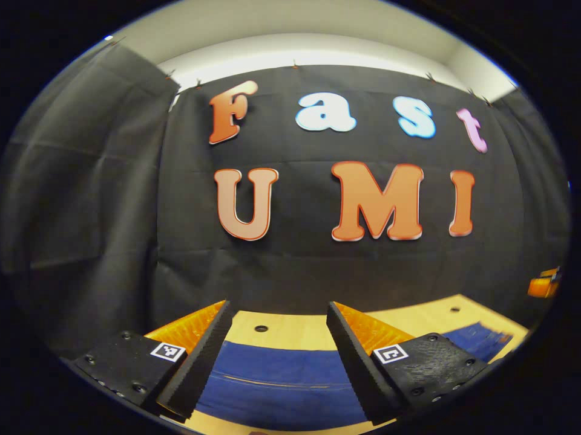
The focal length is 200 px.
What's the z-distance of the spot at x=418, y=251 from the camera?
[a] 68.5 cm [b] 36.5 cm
[a]

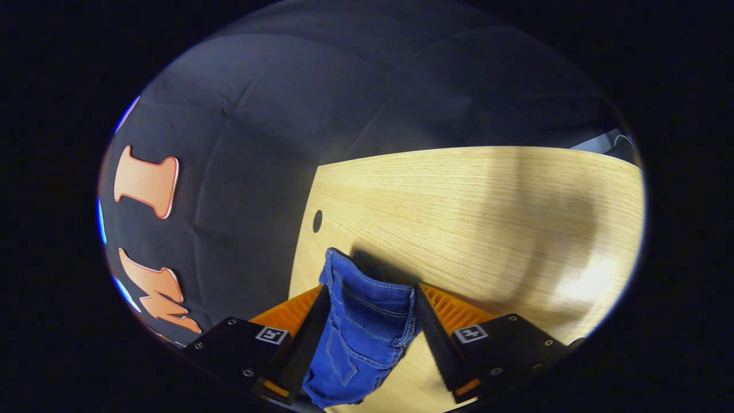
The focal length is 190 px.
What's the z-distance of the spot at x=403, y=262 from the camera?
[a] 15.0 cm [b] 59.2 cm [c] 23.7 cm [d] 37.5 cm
[a]

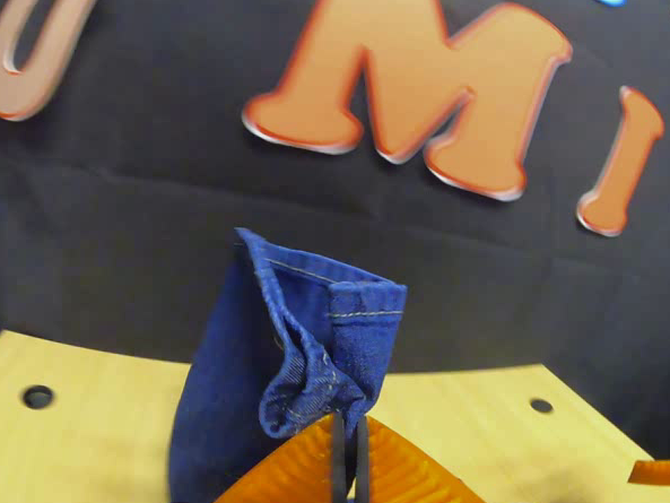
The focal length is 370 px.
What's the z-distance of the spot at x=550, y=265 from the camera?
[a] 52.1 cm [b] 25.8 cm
[a]

